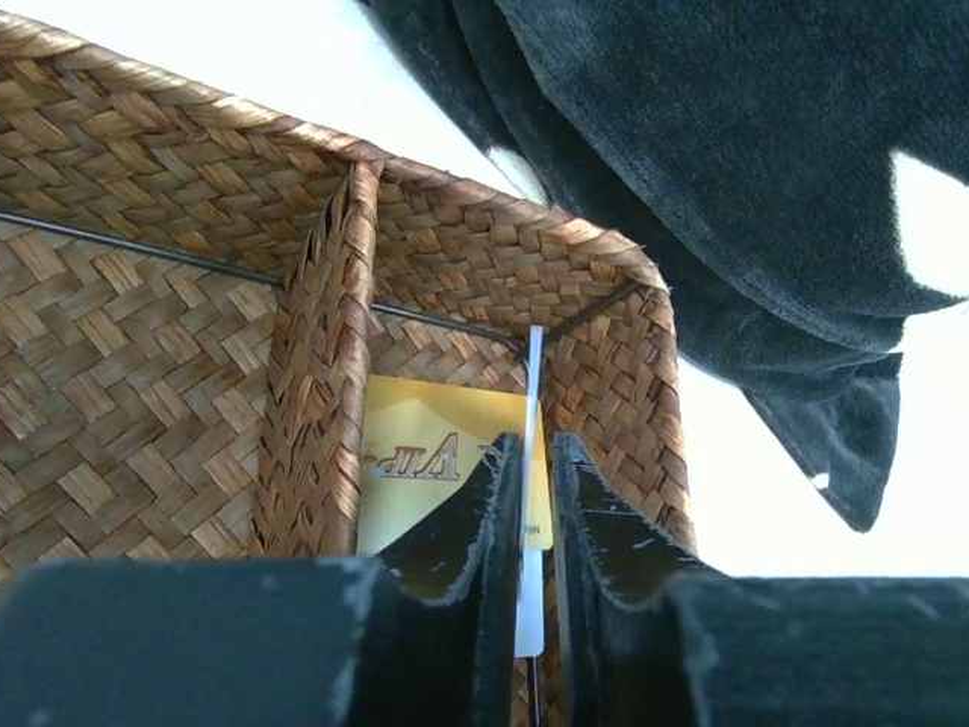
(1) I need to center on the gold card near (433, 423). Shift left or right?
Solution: Left
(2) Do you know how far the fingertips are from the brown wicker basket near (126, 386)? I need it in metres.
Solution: 0.113 m
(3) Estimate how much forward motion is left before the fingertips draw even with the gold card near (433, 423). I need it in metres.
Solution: 0.038 m
